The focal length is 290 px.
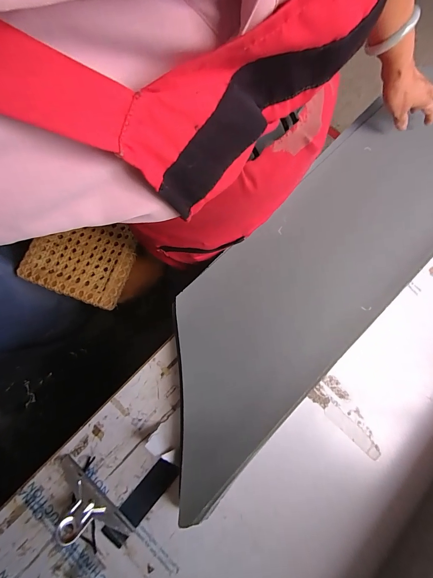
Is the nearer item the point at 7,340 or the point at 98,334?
the point at 7,340

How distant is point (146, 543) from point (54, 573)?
5.35 inches

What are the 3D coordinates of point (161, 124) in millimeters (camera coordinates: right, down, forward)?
(-34, -100, 177)

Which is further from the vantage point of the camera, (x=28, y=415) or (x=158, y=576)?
(x=28, y=415)

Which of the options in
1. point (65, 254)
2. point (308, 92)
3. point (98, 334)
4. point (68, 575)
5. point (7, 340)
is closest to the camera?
point (308, 92)

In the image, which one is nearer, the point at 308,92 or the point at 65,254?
the point at 308,92

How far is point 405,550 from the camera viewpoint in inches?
16.58

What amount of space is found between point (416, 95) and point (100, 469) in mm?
791

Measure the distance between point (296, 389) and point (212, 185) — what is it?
1.180 feet

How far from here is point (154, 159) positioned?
0.19m

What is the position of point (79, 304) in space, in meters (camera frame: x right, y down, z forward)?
(-0.486, 0.054, 1.030)

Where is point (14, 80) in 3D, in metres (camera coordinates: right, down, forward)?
(-0.089, -0.091, 0.127)

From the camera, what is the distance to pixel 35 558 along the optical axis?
1.415 ft

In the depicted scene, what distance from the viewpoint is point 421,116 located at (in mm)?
543

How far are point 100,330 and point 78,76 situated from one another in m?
1.02

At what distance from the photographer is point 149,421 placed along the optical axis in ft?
1.58

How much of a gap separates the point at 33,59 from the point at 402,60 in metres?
0.52

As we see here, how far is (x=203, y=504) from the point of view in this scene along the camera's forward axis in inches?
15.60

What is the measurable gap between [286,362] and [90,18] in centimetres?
45.9

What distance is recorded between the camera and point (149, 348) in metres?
1.14

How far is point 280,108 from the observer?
23.8 cm

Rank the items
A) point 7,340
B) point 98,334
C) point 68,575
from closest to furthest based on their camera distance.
point 68,575 → point 7,340 → point 98,334

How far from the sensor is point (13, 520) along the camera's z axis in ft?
1.45
